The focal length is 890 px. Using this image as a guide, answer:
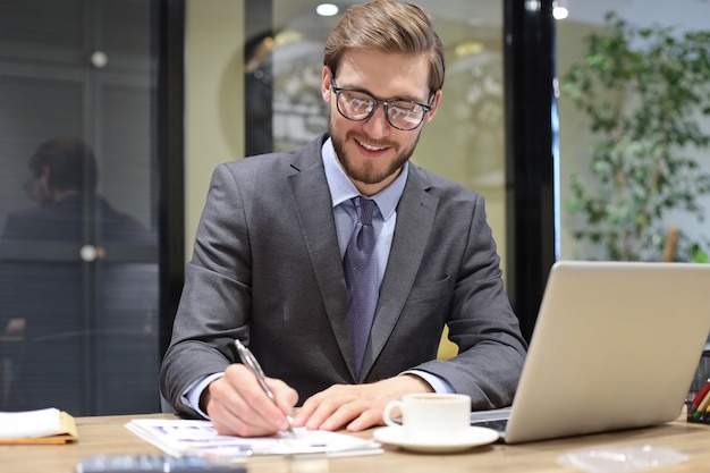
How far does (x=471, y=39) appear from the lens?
4.22 metres

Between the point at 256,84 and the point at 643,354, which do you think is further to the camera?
the point at 256,84

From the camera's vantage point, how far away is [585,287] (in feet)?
3.94

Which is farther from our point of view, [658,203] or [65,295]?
[658,203]

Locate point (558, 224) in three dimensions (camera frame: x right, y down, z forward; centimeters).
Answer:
(99, -6, 433)

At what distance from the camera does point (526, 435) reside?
126 cm

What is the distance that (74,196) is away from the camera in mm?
3443

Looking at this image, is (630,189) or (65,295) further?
(630,189)

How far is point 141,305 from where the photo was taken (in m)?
3.54

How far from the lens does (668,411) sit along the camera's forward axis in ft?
4.77

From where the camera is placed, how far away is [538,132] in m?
4.28

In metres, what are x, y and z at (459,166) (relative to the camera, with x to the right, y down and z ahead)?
(0.49, -0.33, 4.19)

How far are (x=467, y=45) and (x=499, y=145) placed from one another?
495mm

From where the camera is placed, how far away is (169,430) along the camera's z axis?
1326 millimetres

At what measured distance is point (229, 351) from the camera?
1.76 metres

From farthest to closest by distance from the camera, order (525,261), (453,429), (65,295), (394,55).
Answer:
1. (525,261)
2. (65,295)
3. (394,55)
4. (453,429)

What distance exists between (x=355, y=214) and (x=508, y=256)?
2360 mm

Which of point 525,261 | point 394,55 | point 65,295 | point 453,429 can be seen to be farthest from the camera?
point 525,261

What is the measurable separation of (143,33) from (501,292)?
2154 mm

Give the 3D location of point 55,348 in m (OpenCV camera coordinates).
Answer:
(-1.14, 0.43, 3.41)

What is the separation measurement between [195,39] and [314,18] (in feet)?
1.72

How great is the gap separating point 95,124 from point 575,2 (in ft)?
7.81

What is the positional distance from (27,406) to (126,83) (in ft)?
4.24
